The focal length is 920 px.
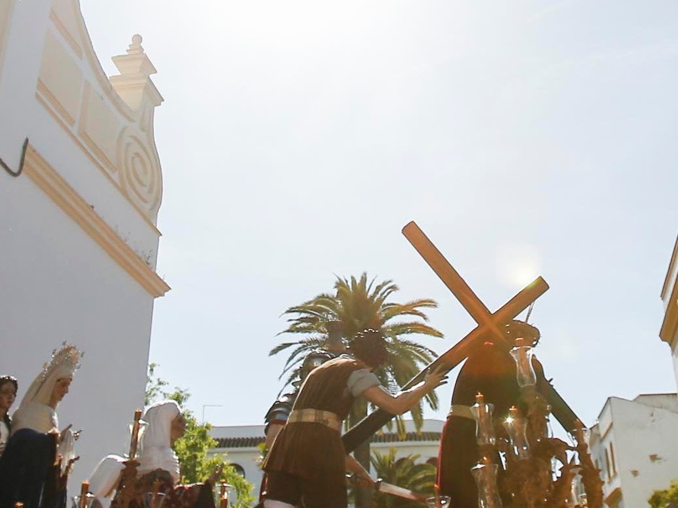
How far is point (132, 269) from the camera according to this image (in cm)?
1754

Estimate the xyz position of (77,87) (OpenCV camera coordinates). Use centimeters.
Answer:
(-435, -288, 1616)

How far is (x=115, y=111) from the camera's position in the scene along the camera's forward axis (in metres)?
17.6

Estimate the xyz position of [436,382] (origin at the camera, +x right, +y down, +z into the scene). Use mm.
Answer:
(698, 865, 6392)

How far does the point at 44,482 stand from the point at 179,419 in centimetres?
140

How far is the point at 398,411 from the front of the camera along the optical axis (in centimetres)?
572

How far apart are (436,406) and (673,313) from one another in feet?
46.9

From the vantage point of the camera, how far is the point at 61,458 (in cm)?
813

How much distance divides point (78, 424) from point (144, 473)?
32.3 ft

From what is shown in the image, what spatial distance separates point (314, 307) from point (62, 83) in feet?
38.3

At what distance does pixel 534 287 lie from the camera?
22.5 ft

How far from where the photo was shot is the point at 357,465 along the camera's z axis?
7191mm

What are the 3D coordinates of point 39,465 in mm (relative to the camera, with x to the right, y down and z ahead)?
(-1910, 1358, 6495)

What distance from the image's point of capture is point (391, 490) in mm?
6816

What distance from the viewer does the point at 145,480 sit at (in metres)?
5.31

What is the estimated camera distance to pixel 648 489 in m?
36.7
